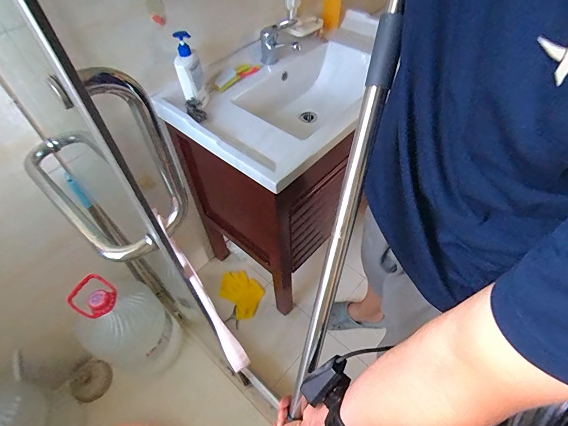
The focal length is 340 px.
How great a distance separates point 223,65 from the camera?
1.024 metres

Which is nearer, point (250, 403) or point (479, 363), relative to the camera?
point (479, 363)

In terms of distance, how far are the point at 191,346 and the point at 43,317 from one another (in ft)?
1.560

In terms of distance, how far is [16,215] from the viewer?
82.7cm

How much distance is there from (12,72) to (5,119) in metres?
0.110

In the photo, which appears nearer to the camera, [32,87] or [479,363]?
[479,363]

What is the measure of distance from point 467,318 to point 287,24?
3.458 ft

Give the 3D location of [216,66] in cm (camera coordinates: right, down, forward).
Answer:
(-20.4, -44.1, 101.1)

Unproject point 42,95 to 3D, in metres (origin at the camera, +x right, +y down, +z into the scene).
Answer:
(-0.580, -0.283, 0.808)

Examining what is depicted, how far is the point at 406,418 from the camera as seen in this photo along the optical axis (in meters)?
0.304

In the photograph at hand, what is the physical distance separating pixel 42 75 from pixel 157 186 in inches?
17.97

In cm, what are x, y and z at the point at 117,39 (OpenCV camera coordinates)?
(-37.5, -39.1, 76.0)

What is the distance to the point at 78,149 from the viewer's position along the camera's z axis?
84.8 cm

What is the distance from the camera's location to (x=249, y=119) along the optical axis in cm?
94.2

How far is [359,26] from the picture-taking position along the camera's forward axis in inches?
49.88

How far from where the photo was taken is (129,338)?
1.082 metres

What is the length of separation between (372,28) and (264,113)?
58.0cm

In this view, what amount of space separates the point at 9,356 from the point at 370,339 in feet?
3.766

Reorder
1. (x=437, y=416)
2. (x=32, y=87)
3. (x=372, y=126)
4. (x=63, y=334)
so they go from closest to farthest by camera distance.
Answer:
(x=437, y=416) < (x=372, y=126) < (x=32, y=87) < (x=63, y=334)

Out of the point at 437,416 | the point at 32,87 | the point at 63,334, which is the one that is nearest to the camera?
the point at 437,416

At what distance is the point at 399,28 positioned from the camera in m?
0.338

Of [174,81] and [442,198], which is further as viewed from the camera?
[174,81]

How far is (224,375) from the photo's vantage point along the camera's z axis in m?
1.205
